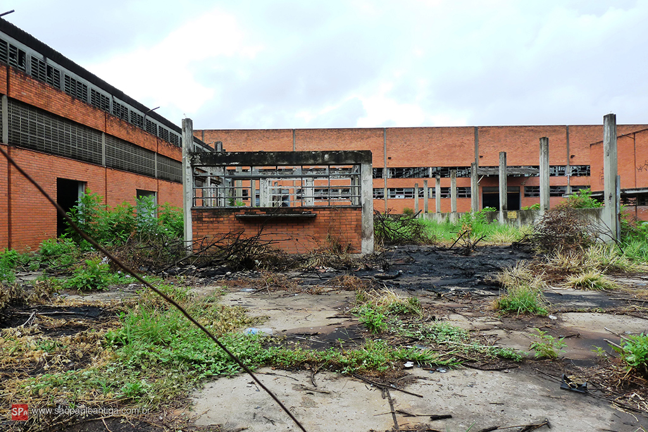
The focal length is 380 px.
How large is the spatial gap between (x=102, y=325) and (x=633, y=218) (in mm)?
12067

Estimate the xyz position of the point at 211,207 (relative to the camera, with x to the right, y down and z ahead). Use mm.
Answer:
(-2935, -230, 9914)

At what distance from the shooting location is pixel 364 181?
10234 millimetres

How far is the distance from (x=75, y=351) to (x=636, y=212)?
18952mm

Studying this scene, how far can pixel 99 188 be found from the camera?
555 inches

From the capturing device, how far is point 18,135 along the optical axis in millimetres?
10445

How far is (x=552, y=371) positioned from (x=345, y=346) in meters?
1.70

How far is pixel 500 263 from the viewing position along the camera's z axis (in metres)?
9.09

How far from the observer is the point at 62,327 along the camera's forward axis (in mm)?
4023

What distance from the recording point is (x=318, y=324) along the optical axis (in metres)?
4.33

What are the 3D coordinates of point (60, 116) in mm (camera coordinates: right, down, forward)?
(-8366, -3153, 12109)

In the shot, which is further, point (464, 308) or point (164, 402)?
point (464, 308)

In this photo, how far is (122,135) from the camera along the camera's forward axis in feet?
51.6

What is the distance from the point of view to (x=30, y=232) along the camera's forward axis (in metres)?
10.9

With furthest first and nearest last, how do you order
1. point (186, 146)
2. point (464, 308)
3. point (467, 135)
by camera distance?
point (467, 135), point (186, 146), point (464, 308)

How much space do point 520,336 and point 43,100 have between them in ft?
44.7

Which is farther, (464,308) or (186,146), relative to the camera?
(186,146)

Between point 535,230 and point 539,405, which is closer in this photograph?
point 539,405

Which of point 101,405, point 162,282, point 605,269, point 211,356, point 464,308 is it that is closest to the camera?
point 101,405

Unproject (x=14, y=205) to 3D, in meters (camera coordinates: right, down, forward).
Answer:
(-8.35, -0.29, 10.29)

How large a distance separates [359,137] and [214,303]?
31159mm

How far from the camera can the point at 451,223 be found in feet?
61.5

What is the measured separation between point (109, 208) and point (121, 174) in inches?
72.7
